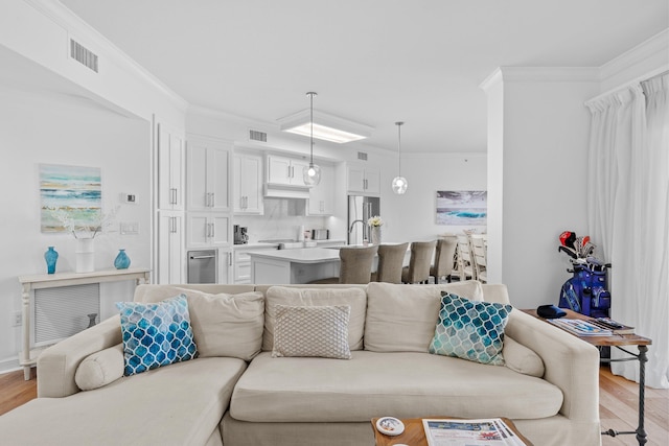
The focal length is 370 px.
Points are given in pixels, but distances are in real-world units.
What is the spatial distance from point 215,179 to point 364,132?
2172mm

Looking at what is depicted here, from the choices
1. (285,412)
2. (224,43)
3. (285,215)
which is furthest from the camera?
(285,215)

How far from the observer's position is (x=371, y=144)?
7055 millimetres

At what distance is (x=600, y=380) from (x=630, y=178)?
5.44 feet

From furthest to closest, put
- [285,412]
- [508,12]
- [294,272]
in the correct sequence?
[294,272]
[508,12]
[285,412]

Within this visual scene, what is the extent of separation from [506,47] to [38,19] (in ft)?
11.1

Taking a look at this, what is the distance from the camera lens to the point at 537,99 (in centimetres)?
348

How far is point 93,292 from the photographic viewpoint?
3771mm

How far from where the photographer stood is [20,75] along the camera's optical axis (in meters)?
2.70

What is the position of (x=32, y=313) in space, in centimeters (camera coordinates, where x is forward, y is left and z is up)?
(336, 271, -82)

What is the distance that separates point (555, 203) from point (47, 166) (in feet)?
15.4

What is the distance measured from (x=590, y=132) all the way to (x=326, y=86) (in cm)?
255

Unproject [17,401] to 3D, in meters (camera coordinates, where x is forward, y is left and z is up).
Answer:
(2.66, 2.25, -1.27)

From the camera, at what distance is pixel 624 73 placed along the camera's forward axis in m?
3.22

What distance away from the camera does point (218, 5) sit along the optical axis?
8.11 ft

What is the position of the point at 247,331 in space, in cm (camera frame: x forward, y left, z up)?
(227, 53, -66)

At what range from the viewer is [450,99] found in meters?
4.38

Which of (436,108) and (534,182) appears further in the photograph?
(436,108)

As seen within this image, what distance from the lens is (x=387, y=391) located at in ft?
5.79

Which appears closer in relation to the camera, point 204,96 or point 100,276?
point 100,276

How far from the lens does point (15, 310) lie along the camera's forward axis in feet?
10.7

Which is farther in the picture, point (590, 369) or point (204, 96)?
point (204, 96)

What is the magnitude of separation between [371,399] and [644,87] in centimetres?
318
